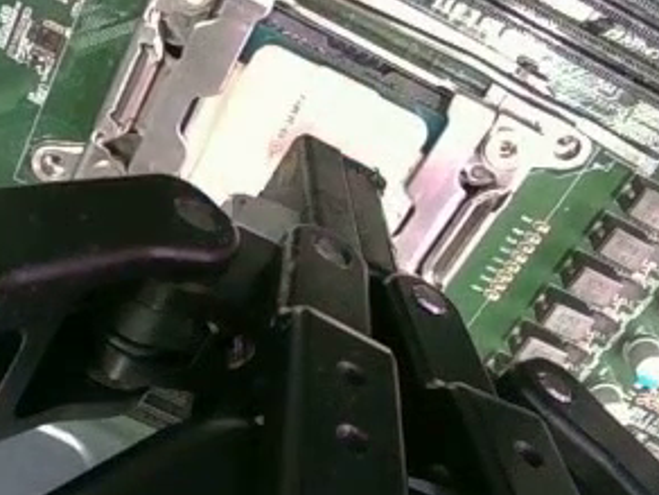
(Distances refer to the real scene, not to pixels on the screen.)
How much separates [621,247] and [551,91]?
0.121 ft

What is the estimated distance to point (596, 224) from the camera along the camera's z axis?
19.8 cm

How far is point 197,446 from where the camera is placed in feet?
0.275

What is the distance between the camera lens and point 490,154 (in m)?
0.184

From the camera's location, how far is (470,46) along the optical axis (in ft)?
0.585

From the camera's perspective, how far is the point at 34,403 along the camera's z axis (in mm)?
101

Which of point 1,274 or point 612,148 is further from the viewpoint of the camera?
point 612,148

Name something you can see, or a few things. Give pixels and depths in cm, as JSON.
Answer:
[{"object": "socket", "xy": [165, 41], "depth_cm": 17.9}, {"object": "cpu", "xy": [299, 118], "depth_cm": 18.0}]

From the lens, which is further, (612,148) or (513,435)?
(612,148)

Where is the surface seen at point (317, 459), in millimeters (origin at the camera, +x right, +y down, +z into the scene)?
(-1, 19, 79)

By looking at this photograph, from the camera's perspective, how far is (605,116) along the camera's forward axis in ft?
0.610

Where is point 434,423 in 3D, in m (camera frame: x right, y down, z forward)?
(0.012, 0.021, 0.106)

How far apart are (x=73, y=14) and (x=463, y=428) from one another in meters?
0.124

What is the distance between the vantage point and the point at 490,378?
0.389 feet

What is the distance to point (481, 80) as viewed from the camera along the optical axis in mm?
181

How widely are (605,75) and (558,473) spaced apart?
10.5cm

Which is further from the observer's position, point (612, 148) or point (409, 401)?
point (612, 148)

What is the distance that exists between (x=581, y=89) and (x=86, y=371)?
0.392ft
